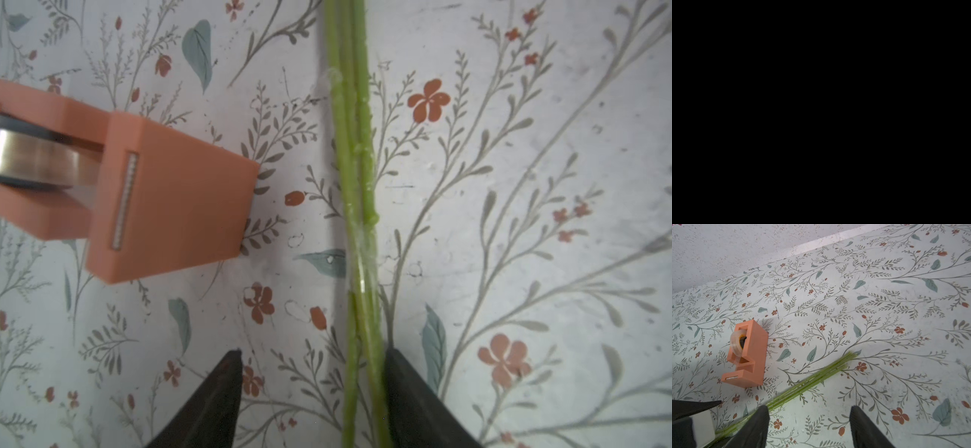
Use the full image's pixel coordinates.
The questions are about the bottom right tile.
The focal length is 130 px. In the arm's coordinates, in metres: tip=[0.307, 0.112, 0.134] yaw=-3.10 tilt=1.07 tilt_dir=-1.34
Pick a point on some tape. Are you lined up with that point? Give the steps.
Tape: at (736, 344)
Where the gripper would land if lowered vertically: (836, 422)
Error right in the picture ≈ -0.155 m
Error up in the picture ≈ 0.109 m
Picture right, in the arm's axes = (cos(yaw), sin(yaw)) = (cos(-3.10), sin(-3.10)) = (-0.999, -0.042)
Picture up, in the arm's axes = (-sin(yaw), cos(yaw)) = (0.042, -0.999)
Move = error right × picture right + error up × picture up = -0.155 × (-0.999, -0.042) + 0.109 × (0.042, -0.999) = (0.159, -0.102) m
New position = tip + move = (0.307, 0.112) + (0.159, -0.102) = (0.466, 0.010) m
Distance to move = √(0.159² + (-0.102)²) = 0.189 m
Lined up (within 0.02 m)? 0.189 ≥ 0.02, so no
